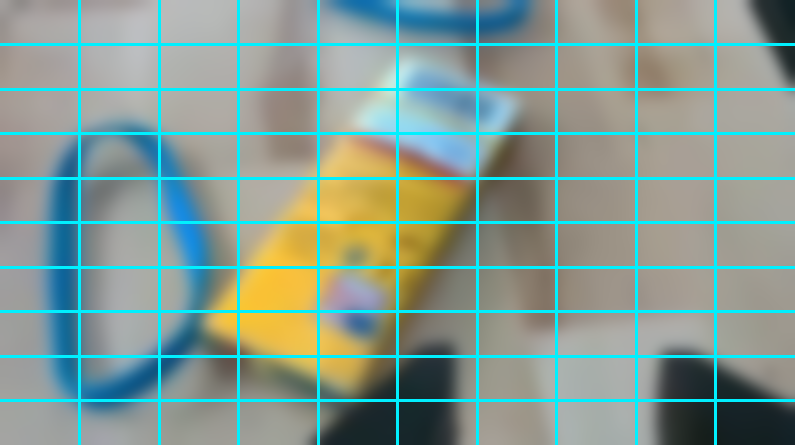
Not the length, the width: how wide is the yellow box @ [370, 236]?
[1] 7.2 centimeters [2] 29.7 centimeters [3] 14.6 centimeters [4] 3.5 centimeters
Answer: 4
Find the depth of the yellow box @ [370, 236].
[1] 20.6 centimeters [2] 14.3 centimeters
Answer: 1
